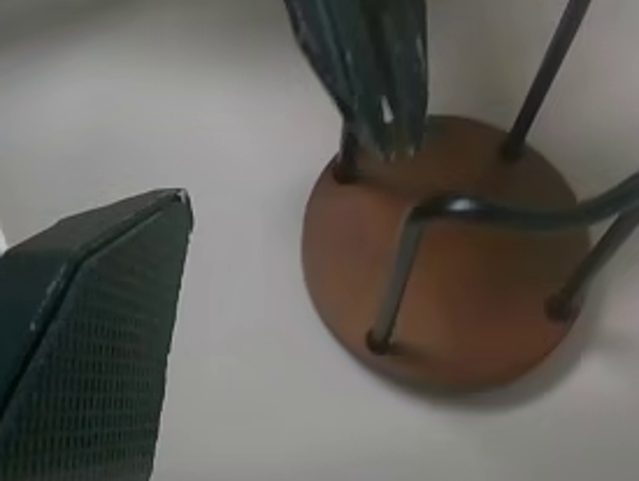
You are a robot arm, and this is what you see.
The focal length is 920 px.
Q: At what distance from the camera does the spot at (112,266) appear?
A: Looks like 8.3 cm.
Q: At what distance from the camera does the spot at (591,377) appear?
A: Looks like 30.9 cm.
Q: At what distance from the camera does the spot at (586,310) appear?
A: Looks like 31.7 cm.
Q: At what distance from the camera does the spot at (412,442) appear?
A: Looks like 30.6 cm.
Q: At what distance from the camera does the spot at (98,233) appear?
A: Looks like 8.4 cm.
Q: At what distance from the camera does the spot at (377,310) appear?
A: Looks like 31.7 cm.
